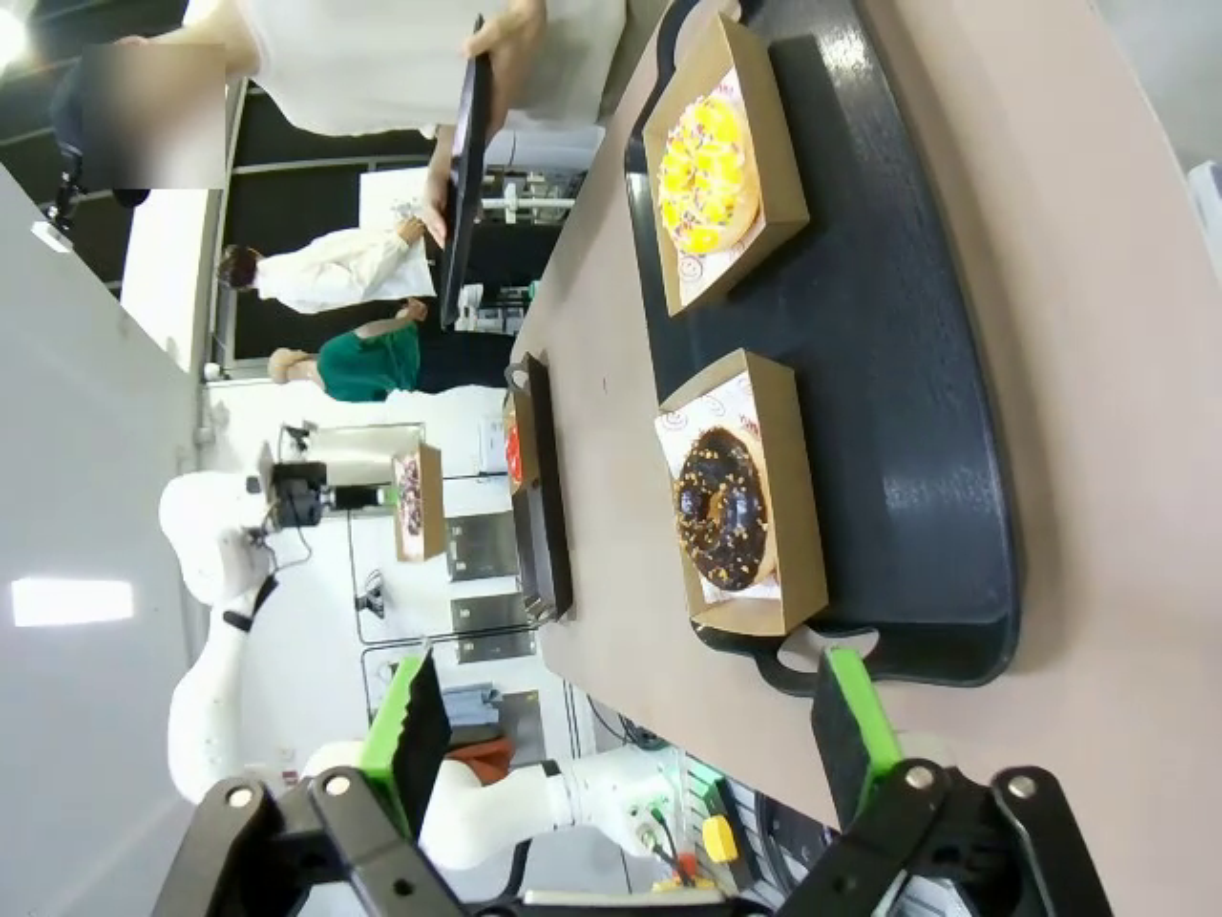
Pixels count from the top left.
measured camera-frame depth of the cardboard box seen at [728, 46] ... 32.1 centimetres
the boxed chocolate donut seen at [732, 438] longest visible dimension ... 14.6 centimetres
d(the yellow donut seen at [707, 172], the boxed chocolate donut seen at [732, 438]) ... 14.7 centimetres
